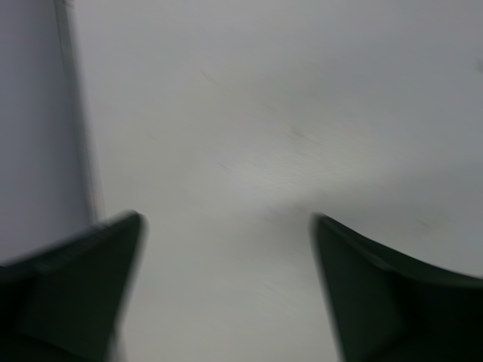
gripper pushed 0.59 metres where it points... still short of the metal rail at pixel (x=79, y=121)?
No

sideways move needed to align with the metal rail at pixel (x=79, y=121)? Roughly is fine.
0.24 metres to the left

